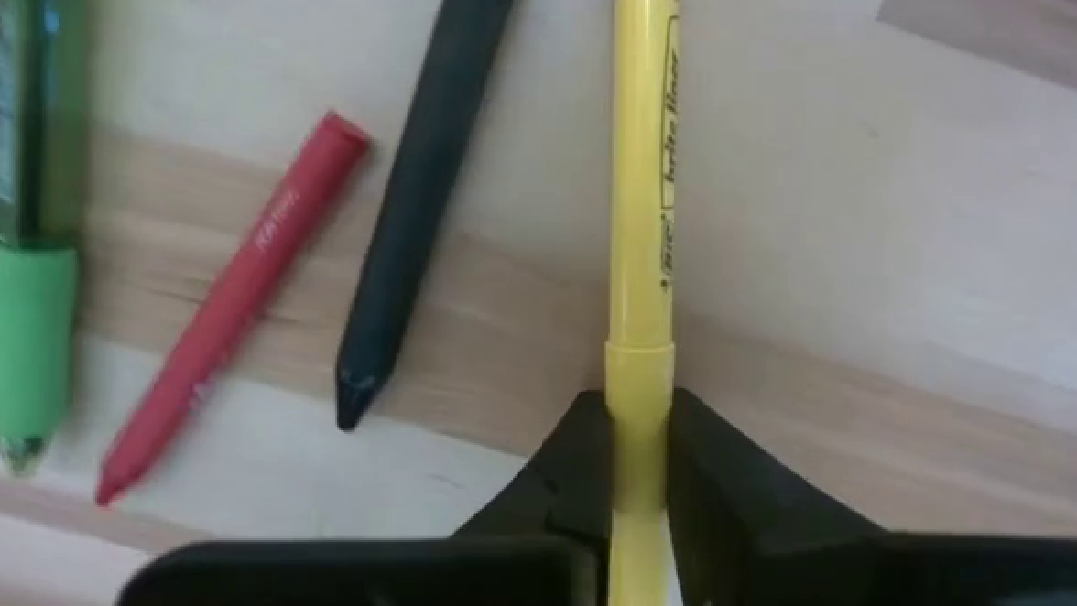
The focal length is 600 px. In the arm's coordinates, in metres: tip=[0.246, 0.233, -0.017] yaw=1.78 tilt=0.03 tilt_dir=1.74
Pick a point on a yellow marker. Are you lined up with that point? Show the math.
Yellow marker: at (638, 385)
Going straight down, the gripper lands at: (629, 416)
Gap right in the picture ~ -0.001 m
Gap up in the picture ~ 0.016 m
Picture right, in the arm's axes = (cos(yaw), sin(yaw)) = (cos(1.78), sin(1.78)) = (-0.208, 0.978)
Picture up, in the arm's axes = (-sin(yaw), cos(yaw)) = (-0.978, -0.208)
Move = gap right * picture right + gap up * picture up = -0.001 * (-0.208, 0.978) + 0.016 * (-0.978, -0.208) = (-0.015, -0.004) m
New position = tip + move = (0.246, 0.233) + (-0.015, -0.004) = (0.231, 0.229) m
Distance to move = sqrt((-0.015)**2 + (-0.004)**2) = 0.016 m
Lined up (within 0.02 m)? 0.016 < 0.02, so yes
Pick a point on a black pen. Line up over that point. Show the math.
Black pen: at (435, 158)
Going straight down, the gripper lands at: (629, 416)
Gap right in the picture ~ -0.031 m
Gap up in the picture ~ 0.046 m
Picture right, in the arm's axes = (cos(yaw), sin(yaw)) = (cos(1.78), sin(1.78)) = (-0.208, 0.978)
Picture up, in the arm's axes = (-sin(yaw), cos(yaw)) = (-0.978, -0.208)
Move = gap right * picture right + gap up * picture up = -0.031 * (-0.208, 0.978) + 0.046 * (-0.978, -0.208) = (-0.039, -0.040) m
New position = tip + move = (0.246, 0.233) + (-0.039, -0.040) = (0.207, 0.193) m
Distance to move = sqrt((-0.039)**2 + (-0.040)**2) = 0.056 m
Lined up to begin with (within 0.02 m)? 0.056 >= 0.02, so no
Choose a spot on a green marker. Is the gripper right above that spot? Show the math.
Green marker: at (41, 110)
Going straight down, the gripper lands at: (629, 416)
Gap right in the picture ~ -0.089 m
Gap up in the picture ~ 0.054 m
Picture right, in the arm's axes = (cos(yaw), sin(yaw)) = (cos(1.78), sin(1.78)) = (-0.208, 0.978)
Picture up, in the arm's axes = (-sin(yaw), cos(yaw)) = (-0.978, -0.208)
Move = gap right * picture right + gap up * picture up = -0.089 * (-0.208, 0.978) + 0.054 * (-0.978, -0.208) = (-0.034, -0.098) m
New position = tip + move = (0.246, 0.233) + (-0.034, -0.098) = (0.212, 0.135) m
Distance to move = sqrt((-0.034)**2 + (-0.098)**2) = 0.104 m
Lined up (within 0.02 m)? 0.104 >= 0.02, so no
